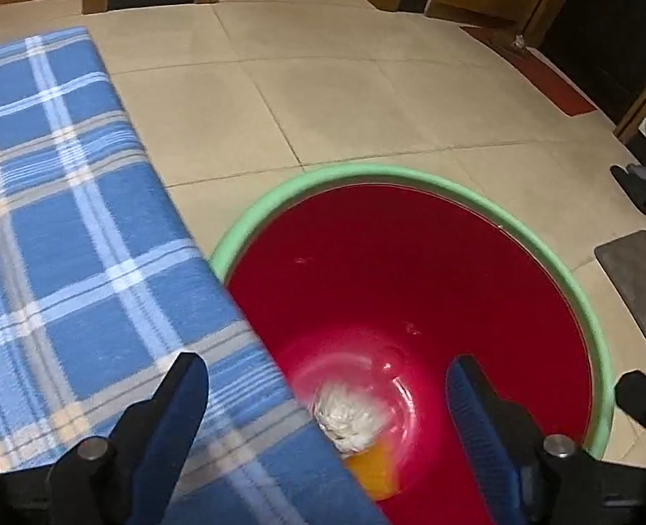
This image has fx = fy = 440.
the orange scrap seen at <374, 471> observed depth (cm) = 39.2
the white crumpled wad seen at <349, 414> distance from viewpoint (cm) = 42.6
the blue plaid cloth seen at <4, 218> to the orange scrap seen at <374, 471> straight line (cm) = 37.5
